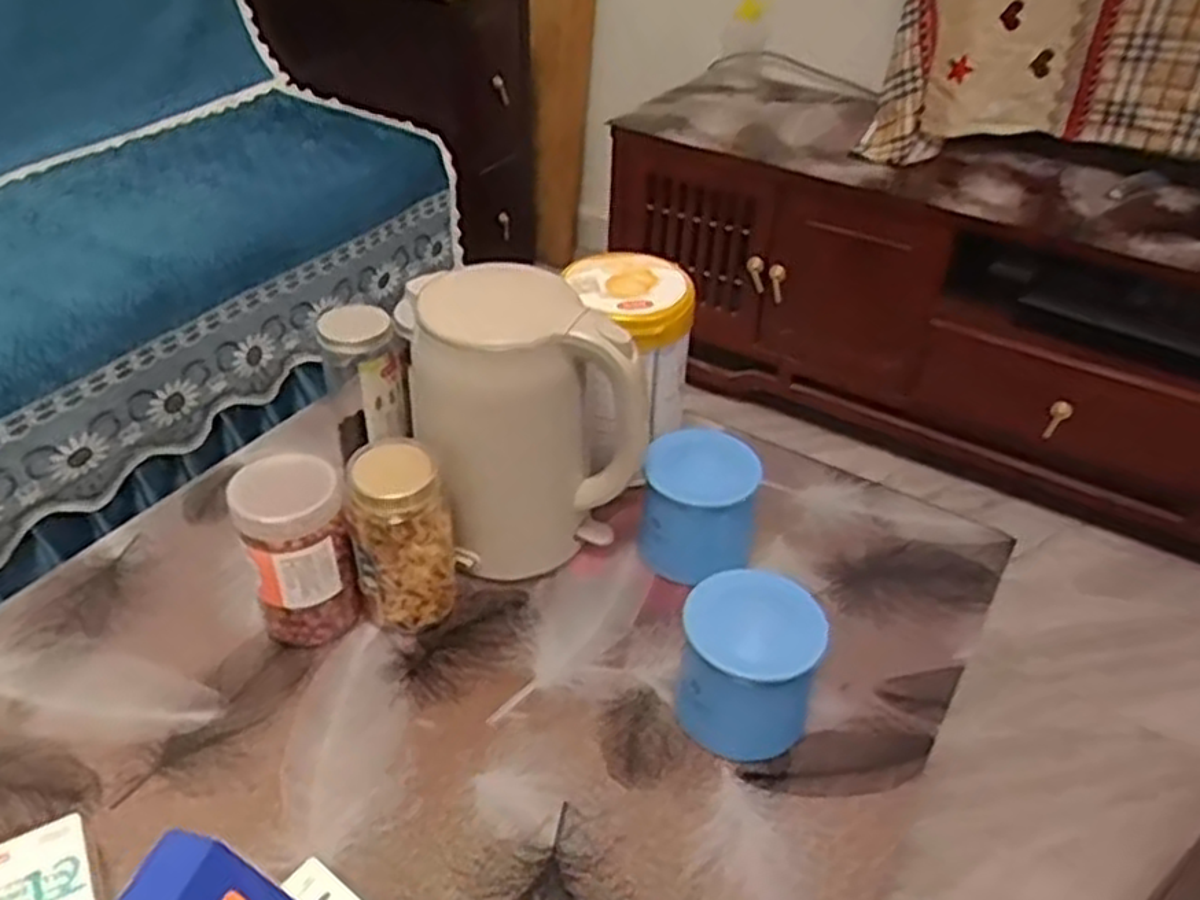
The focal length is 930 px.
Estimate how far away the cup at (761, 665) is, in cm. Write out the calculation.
Opposite edges: (751, 568), (751, 762)
Actual size ≈ 14.5 cm
Apparent size = 762 - 568 = 194 px
Depth = focal length * actual size / apparent size = 930 * 14.5 / 194 = 69.5 cm
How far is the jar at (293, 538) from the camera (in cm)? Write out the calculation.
Opposite edges: (277, 453), (315, 647)
Actual size ≈ 15.7 cm
Apparent size = sqrt((315 - 277)^2 + (647 - 453)^2) = 198 px
Depth = focal length * actual size / apparent size = 930 * 15.7 / 198 = 73.7 cm
